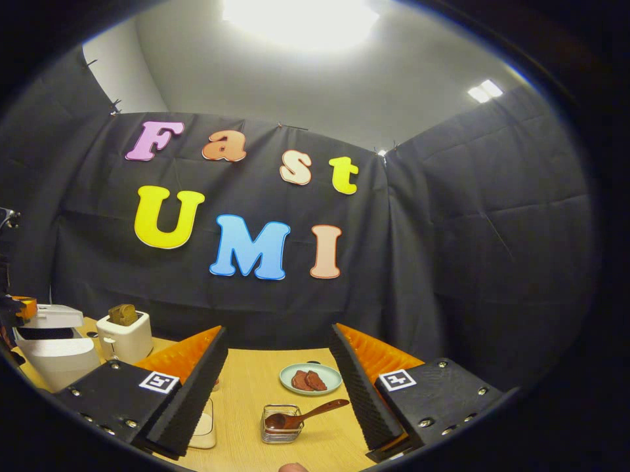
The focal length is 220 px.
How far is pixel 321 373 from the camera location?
1.788 ft

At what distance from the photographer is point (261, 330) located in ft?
2.692

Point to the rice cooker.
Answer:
(56, 351)

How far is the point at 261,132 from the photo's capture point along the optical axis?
107.6 centimetres

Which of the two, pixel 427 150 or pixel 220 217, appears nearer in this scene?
pixel 220 217

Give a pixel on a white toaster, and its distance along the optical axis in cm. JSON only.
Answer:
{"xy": [123, 335], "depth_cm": 32.7}

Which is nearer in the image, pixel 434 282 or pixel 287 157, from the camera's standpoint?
pixel 434 282

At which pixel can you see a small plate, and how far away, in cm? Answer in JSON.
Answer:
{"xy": [310, 379], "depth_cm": 50.1}

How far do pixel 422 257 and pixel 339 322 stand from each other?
0.542 m

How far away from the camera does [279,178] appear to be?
1041 mm

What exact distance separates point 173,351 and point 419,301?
3.309ft

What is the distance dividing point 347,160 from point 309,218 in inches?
22.17

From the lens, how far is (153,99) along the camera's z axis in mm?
1520

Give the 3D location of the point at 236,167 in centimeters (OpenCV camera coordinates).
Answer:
(-37.9, -39.4, 95.6)

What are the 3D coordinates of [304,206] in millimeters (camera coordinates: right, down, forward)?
(-52, -166, 1055)

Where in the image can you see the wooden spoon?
(309, 413)

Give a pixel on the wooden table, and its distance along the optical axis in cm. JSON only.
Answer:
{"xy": [250, 387], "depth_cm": 44.2}

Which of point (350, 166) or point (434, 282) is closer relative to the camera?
point (434, 282)

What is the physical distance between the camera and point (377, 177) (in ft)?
4.316

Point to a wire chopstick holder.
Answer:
[281, 426]

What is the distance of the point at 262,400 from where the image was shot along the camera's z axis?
383 millimetres

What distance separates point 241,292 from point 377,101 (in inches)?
104.19

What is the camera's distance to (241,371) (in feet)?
1.726
